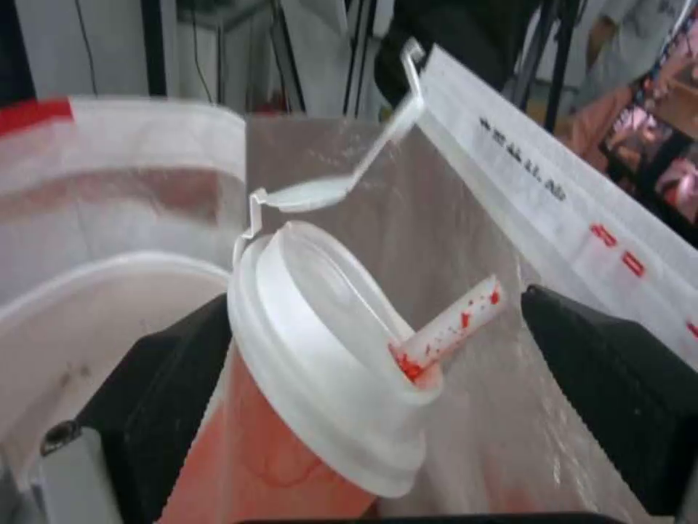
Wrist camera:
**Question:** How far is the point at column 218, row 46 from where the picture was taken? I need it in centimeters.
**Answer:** 149.7 centimeters.

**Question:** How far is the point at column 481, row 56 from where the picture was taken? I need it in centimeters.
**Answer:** 76.9 centimeters.

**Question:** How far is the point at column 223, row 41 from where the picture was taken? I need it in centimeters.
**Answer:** 154.6 centimeters.

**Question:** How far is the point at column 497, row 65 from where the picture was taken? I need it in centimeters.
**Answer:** 77.4 centimeters.

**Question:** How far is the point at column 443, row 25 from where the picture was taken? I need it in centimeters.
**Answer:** 75.2 centimeters.

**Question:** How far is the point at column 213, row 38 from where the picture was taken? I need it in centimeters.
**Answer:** 147.4 centimeters.

